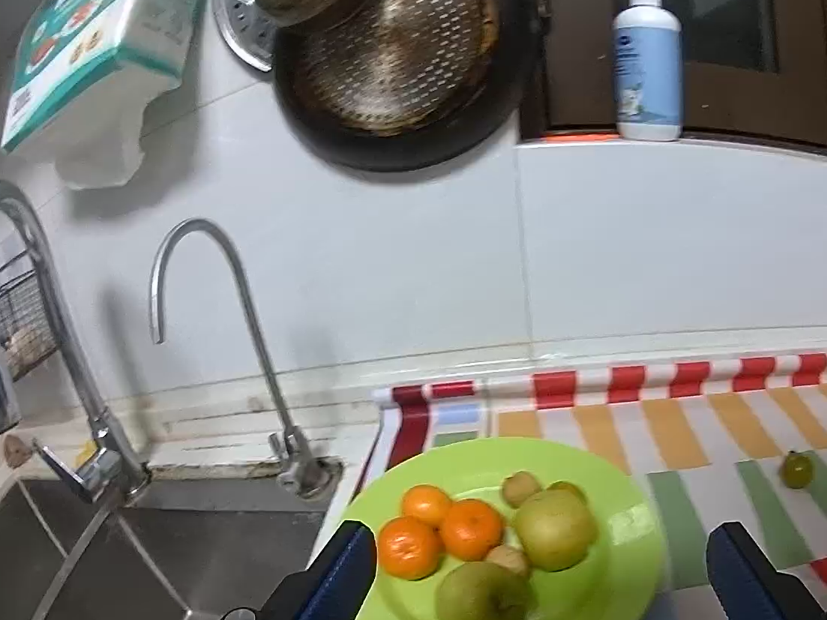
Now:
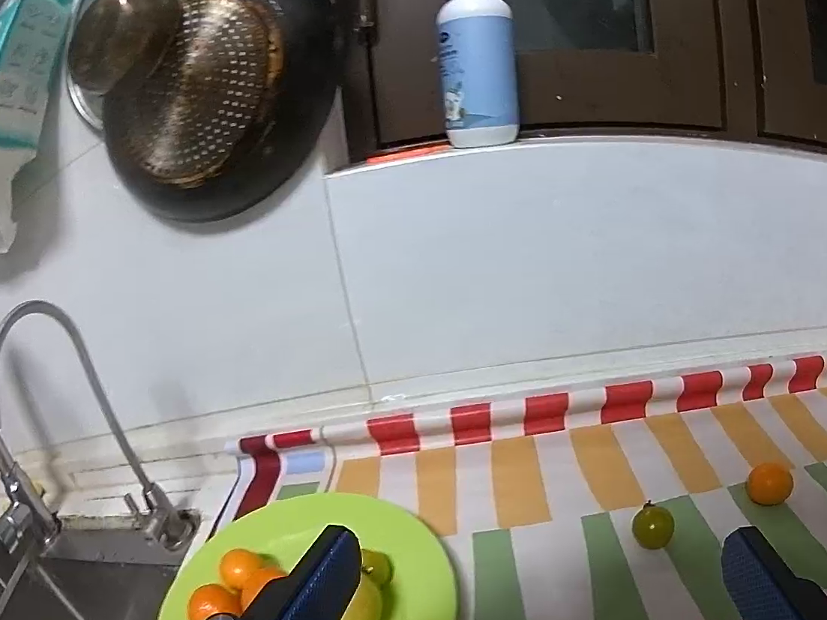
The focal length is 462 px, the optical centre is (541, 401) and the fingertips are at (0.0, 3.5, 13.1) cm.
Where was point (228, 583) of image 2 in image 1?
[414, 519]
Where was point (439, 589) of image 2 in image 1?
[638, 518]
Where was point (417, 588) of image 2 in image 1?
[616, 517]
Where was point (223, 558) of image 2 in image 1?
[406, 495]
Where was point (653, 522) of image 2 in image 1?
[799, 465]
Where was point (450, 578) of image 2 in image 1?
[649, 506]
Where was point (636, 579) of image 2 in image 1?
[789, 512]
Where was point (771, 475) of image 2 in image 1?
out of view
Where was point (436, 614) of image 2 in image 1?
[644, 536]
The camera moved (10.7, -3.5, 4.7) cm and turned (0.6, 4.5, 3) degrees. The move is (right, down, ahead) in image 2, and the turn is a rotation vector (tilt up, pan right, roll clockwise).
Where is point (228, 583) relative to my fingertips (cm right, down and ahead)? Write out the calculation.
Same point in image 1: (414, 519)
Lens distortion: too large to triangulate
Depth by eye ≈ 24.3 cm
Right of the camera ≈ -21.3 cm
Down from the camera ≈ 12.4 cm
From the fingertips = (right, down, depth) − fingertips = (-21.3, 12.4, 24.3) − (0.0, 3.5, 13.1) = (-21.3, 8.9, 11.2) cm
Would closing now pinch that exact spot? no
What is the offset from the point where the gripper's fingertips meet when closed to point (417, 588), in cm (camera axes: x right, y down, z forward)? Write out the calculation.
Same point in image 1: (616, 517)
Lens distortion: too large to triangulate
Depth by eye ≈ 26.0 cm
Right of the camera ≈ -7.6 cm
Down from the camera ≈ 11.5 cm
From the fingertips = (right, down, depth) − fingertips = (-7.6, 11.5, 26.0) − (0.0, 3.5, 13.1) = (-7.6, 8.0, 12.9) cm
Would closing now pinch that exact spot? no
